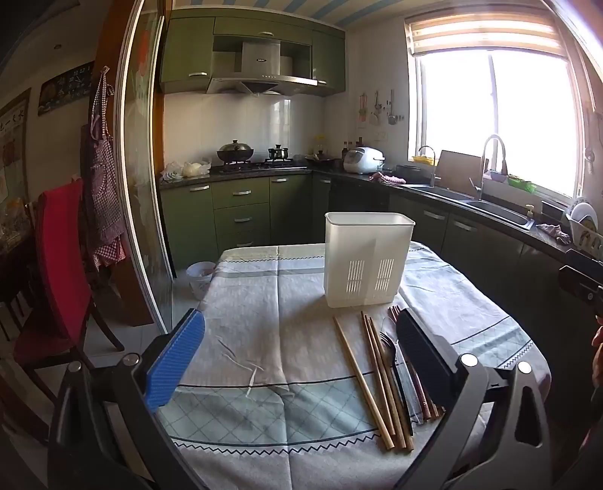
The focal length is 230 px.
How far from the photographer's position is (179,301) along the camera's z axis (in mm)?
1452

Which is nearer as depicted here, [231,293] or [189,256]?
[231,293]

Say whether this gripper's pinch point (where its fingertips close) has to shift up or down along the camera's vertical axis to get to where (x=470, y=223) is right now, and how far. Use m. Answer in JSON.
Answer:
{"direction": "up", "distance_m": 0.137}

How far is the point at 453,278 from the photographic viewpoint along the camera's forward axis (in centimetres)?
46.9

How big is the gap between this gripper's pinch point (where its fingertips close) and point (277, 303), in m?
0.291

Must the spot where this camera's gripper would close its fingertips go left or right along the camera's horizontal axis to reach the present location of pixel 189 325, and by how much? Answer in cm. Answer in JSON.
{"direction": "left", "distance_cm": 5.0}

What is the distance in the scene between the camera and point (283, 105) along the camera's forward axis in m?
2.089

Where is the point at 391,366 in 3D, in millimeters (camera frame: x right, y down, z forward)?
(125, 164, 270)

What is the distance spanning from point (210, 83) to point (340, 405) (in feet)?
6.988

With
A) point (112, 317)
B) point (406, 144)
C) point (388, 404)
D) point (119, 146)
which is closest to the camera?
point (388, 404)

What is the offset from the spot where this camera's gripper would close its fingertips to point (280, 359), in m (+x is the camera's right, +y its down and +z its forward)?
(-0.026, 0.119, 0.163)

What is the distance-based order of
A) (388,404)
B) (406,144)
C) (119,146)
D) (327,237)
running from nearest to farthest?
(388,404) < (327,237) < (119,146) < (406,144)

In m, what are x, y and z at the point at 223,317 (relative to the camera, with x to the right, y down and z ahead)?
(-0.130, 0.120, 0.368)

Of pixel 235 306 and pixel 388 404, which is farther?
pixel 235 306

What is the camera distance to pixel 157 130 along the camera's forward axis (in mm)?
1492

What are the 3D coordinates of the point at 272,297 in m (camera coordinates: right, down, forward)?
(-0.050, 0.094, 0.423)

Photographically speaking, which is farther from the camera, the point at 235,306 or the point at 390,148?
the point at 390,148

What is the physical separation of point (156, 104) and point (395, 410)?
7.514 ft

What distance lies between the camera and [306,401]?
0.751 feet

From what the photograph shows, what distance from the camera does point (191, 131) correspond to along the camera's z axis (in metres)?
1.797

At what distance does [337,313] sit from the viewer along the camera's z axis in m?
0.384

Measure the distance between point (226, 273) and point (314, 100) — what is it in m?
2.429

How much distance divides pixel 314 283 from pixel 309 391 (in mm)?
248

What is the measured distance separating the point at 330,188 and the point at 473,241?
45.18 inches

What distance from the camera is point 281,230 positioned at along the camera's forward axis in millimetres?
2027

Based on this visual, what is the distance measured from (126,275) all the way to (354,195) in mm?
1525

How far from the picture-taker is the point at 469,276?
0.850 metres
